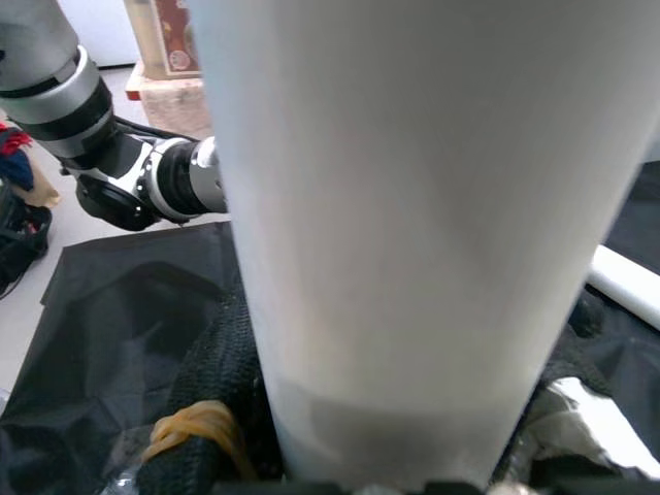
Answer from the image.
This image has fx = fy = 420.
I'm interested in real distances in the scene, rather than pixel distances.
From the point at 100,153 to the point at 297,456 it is 320 mm.
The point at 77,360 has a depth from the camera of 325 mm.
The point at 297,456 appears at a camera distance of 69 mm.
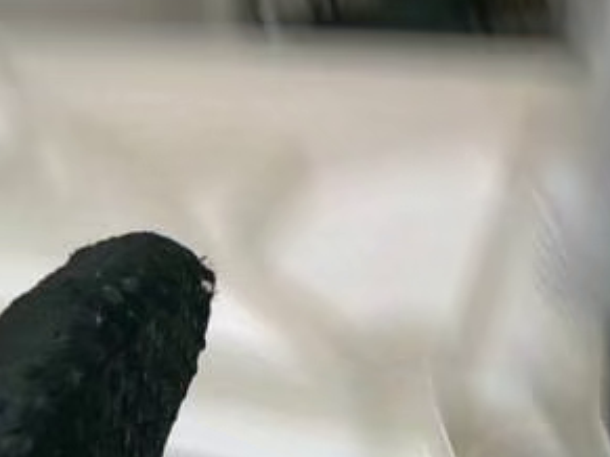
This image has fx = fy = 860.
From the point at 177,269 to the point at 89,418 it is 26 mm.
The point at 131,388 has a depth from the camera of 79 mm.
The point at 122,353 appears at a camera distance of 78 mm.
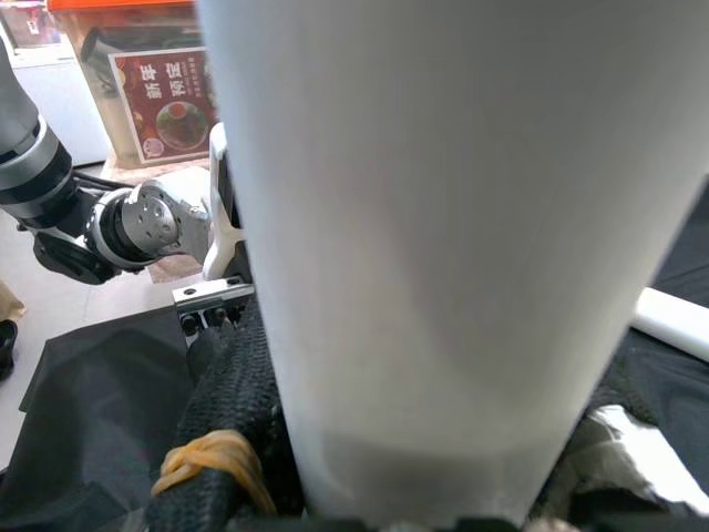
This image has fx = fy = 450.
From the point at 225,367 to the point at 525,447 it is 46 mm.
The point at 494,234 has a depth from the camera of 42 mm.
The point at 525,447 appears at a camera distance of 63 mm.
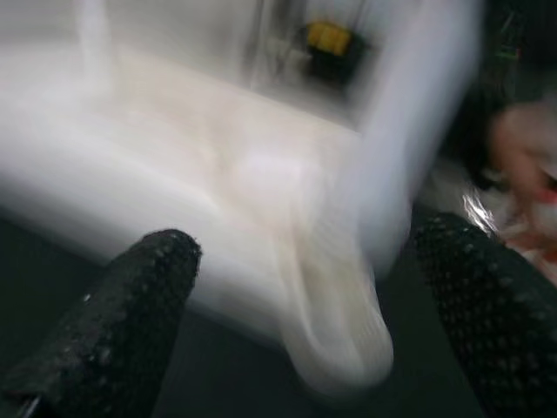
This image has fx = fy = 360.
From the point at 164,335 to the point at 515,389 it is 67 mm.
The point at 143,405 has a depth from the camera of 65 mm.
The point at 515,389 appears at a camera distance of 61 mm.
